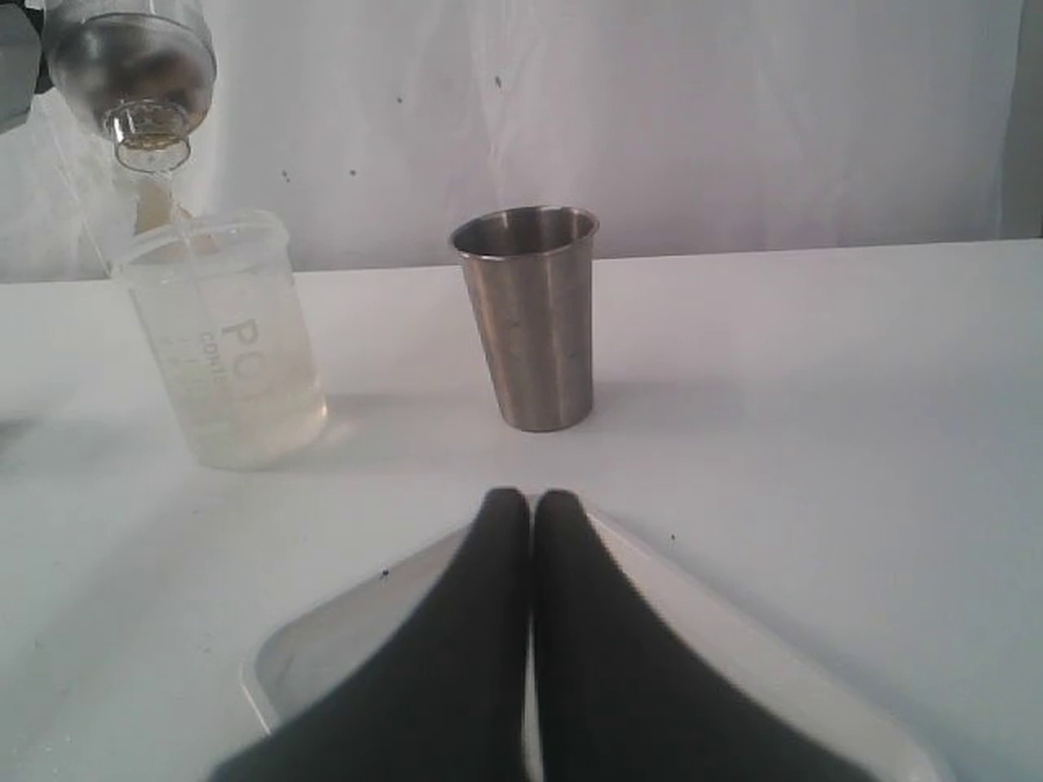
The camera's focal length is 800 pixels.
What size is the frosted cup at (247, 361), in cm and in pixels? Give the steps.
Real size ≈ 15.9 cm
Endpoints: (186, 220), (287, 453)
Size in the image = sqrt((287 - 186)^2 + (453 - 220)^2) = 254 px
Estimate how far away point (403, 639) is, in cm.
7.7
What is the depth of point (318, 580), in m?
0.409
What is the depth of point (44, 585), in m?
0.438
